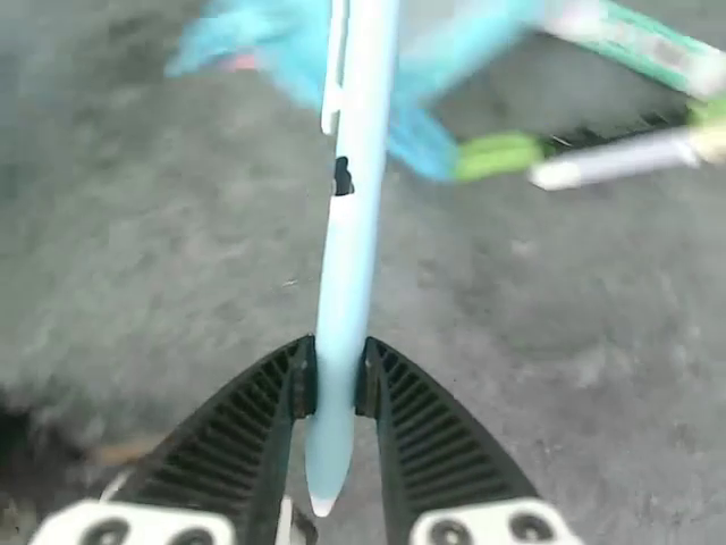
**Of the two, the pale blue pen @ <354, 170> and the spot at <296, 290>, which is closest to the camera?
(1) the spot at <296, 290>
(2) the pale blue pen @ <354, 170>**
2

**Of the two, the spot at <412, 446> and the spot at <581, 338>, which is closest to the camera?
(1) the spot at <581, 338>
(2) the spot at <412, 446>**
2

**Could you tell me how far apart the spot at <453, 199> and the pale blue pen @ <354, 170> really are?
(1) 120 mm
(2) 77 mm
(3) 294 mm
(4) 188 mm**
1

**How far is the spot at <429, 292> from me, looking through this camera?
(1) 826 mm
(2) 1519 mm
(3) 449 mm
(4) 244 mm**
4

**How long would a straight line from the spot at <412, 446> to the spot at <296, 290> be?
(1) 151 mm
(2) 320 mm
(3) 676 mm**
1

**Guess how far the spot at <453, 199> is from the lens.
(1) 237 mm
(2) 144 mm
(3) 389 mm**
1

